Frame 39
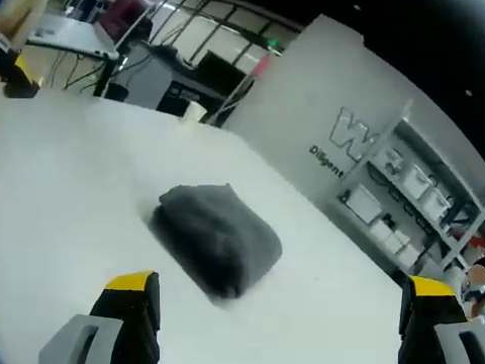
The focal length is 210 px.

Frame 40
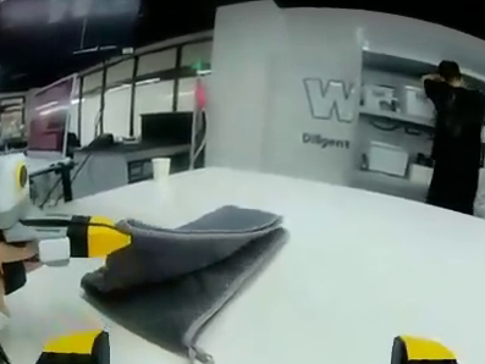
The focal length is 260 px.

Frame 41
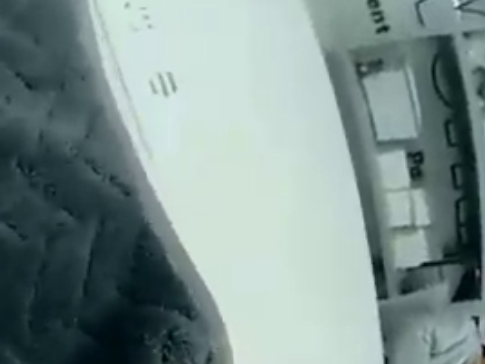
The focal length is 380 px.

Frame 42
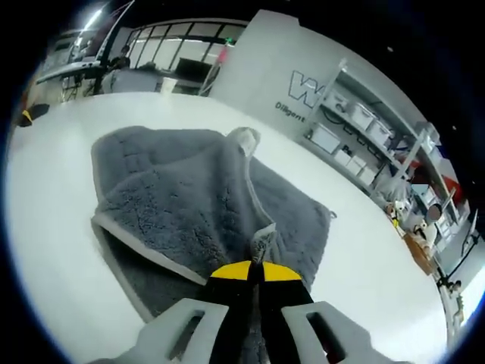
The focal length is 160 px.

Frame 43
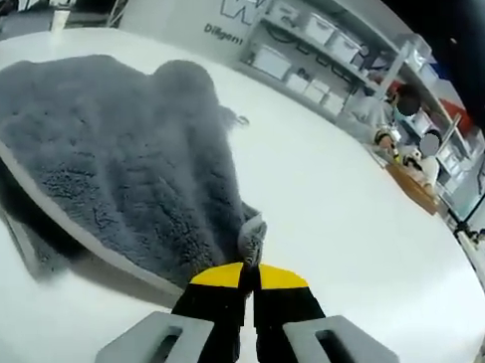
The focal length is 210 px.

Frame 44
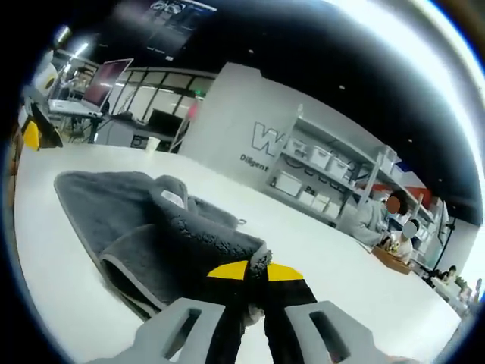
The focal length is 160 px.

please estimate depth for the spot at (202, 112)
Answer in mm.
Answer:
2593 mm
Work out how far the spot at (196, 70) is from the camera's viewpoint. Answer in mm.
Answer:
2926 mm
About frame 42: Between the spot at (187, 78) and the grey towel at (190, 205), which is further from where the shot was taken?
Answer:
The spot at (187, 78)
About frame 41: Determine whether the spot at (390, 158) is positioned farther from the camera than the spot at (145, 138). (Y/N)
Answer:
Y
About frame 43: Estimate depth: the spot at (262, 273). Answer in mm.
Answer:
99 mm
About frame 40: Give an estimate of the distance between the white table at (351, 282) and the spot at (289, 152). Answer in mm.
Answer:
2584 mm
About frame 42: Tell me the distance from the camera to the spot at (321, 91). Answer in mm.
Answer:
1988 mm
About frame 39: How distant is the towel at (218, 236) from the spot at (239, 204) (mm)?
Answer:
112 mm
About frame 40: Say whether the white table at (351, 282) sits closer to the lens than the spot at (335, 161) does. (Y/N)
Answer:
Y
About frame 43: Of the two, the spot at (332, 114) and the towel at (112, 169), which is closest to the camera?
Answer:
The towel at (112, 169)
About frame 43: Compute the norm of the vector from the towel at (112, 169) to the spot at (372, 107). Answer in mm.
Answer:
1382 mm
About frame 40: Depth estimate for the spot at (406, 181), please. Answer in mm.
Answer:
2009 mm
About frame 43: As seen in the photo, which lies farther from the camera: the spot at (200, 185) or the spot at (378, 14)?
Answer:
The spot at (378, 14)
